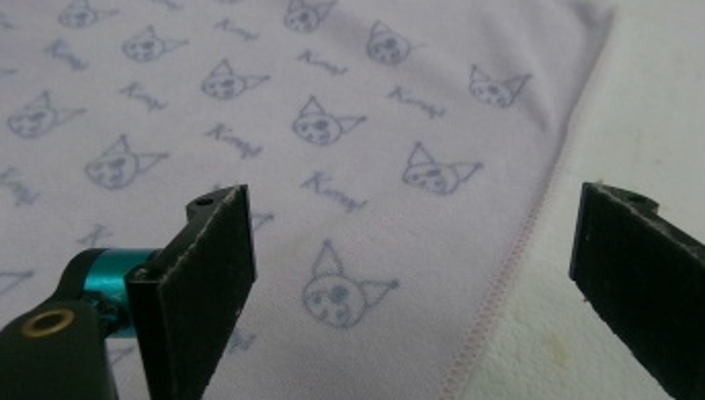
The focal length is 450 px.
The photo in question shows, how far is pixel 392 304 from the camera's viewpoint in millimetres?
145

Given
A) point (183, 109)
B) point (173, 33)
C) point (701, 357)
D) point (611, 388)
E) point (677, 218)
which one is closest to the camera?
point (701, 357)

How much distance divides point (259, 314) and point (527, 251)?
0.09 m

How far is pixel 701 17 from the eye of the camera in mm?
236

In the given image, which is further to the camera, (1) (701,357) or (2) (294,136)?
(2) (294,136)

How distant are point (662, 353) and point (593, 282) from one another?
0.02 meters

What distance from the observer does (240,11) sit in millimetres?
246

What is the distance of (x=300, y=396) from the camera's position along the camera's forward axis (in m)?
0.13

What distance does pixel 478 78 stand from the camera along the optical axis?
0.685 ft

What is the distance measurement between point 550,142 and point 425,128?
0.173 ft

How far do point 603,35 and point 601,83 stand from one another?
0.04 m

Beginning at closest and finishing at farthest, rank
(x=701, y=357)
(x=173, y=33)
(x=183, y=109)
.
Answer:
(x=701, y=357) < (x=183, y=109) < (x=173, y=33)

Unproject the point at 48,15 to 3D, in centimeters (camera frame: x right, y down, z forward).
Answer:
(-16.8, -10.2, 24.8)

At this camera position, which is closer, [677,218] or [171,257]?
[171,257]

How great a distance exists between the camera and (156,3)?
0.831 feet

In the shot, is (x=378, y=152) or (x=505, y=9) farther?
(x=505, y=9)

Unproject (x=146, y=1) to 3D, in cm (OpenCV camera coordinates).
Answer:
(-11.7, -11.3, 25.5)

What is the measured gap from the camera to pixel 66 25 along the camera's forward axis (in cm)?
24.3

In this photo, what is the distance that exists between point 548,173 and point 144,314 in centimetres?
15.6

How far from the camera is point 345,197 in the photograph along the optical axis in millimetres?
171

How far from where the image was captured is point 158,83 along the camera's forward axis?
0.21m

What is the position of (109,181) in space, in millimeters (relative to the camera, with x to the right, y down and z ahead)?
(-96, -7, 179)

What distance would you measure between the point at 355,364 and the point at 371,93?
0.397 ft
